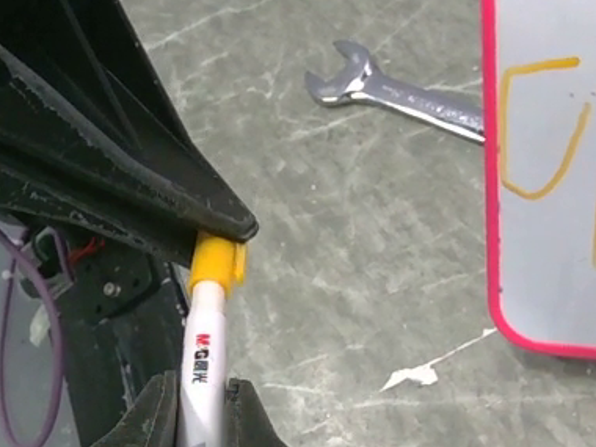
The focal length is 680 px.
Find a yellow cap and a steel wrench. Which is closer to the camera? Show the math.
Yellow cap: pixel (220, 256), depth ~ 17.6 cm
Steel wrench: pixel (358, 85), depth ~ 46.5 cm
Compare the depths: 17.6 < 46.5
Answer: yellow cap
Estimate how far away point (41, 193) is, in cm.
16.3
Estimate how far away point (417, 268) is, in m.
0.414
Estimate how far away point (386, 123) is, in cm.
45.2
